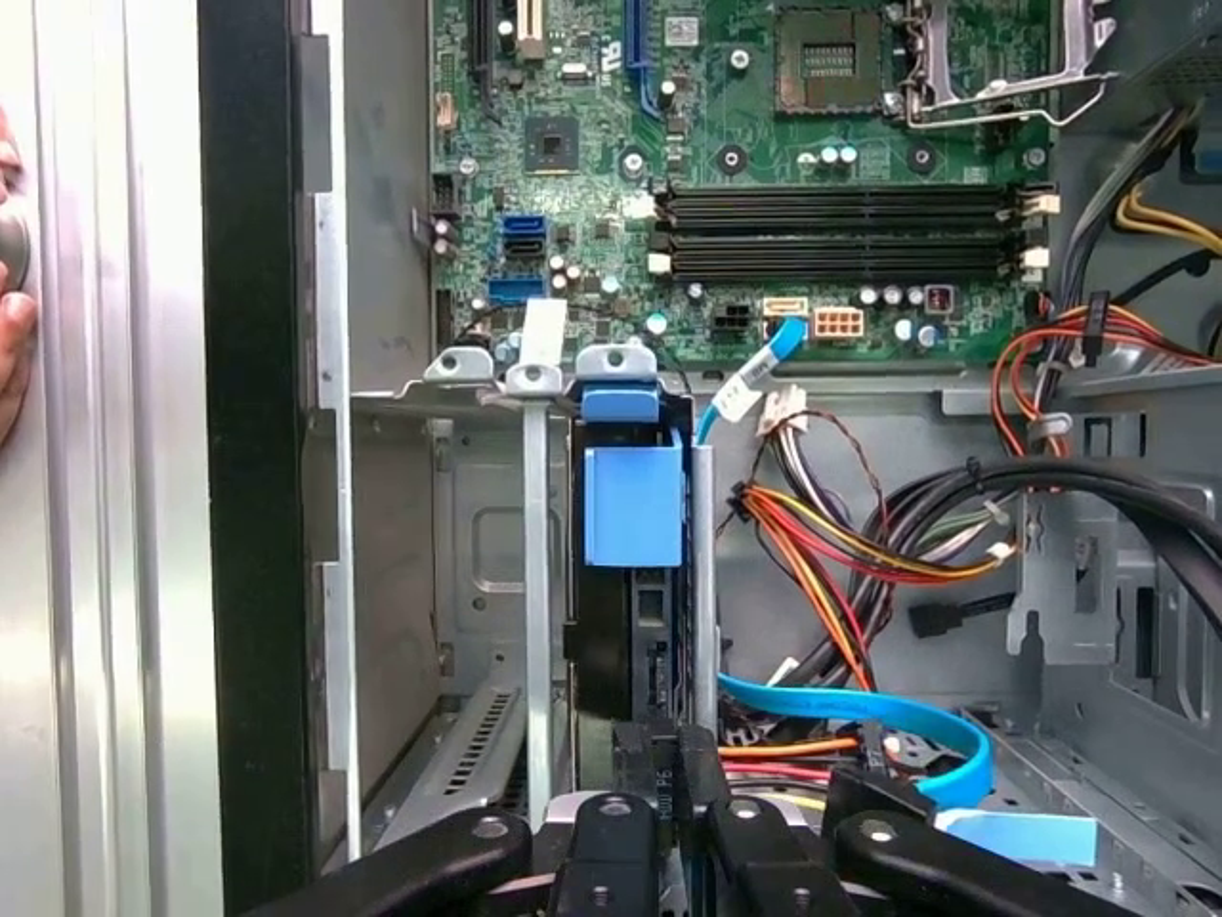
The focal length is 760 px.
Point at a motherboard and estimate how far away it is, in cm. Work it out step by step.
Location: (694, 170)
Edges: (434, 183), (1041, 183)
Apparent size = 1041 - 434 = 607 px
True size: about 23.7 cm
Depth = focal length * true size / apparent size = 760 * 23.7 / 607 = 29.7 cm
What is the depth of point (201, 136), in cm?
15.0
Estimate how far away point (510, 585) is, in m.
0.326
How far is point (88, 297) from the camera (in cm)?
32.7
